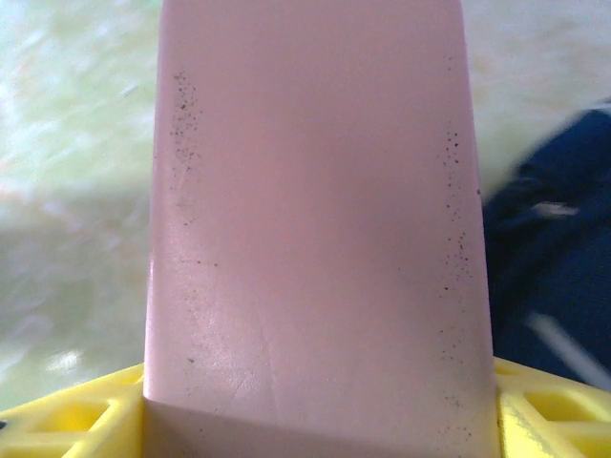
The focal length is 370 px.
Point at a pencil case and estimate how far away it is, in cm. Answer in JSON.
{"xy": [315, 219], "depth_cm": 6.9}
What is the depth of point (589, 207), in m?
0.22
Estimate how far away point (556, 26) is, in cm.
37.6
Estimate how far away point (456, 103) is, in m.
0.07
